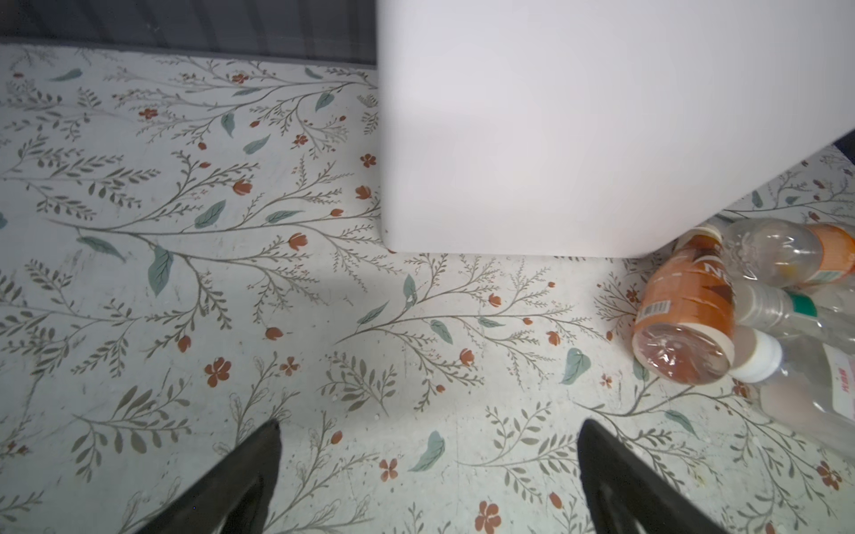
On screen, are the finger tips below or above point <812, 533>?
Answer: In the shot, the finger tips are above point <812, 533>.
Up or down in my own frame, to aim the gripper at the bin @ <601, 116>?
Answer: You'd move up.
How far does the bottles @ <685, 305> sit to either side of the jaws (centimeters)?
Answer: 18.6 cm right, more or less.
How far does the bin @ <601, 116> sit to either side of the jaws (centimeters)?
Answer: 8.9 cm right, more or less.
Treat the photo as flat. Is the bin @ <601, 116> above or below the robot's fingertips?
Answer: The bin @ <601, 116> appears above the robot's fingertips in the photo.
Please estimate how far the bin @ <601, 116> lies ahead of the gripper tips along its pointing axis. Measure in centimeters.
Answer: I'd say 10.3 cm.
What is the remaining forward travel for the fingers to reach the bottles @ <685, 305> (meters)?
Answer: Close to 0.116 m.
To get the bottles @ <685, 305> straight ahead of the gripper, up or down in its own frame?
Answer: Move the gripper down.
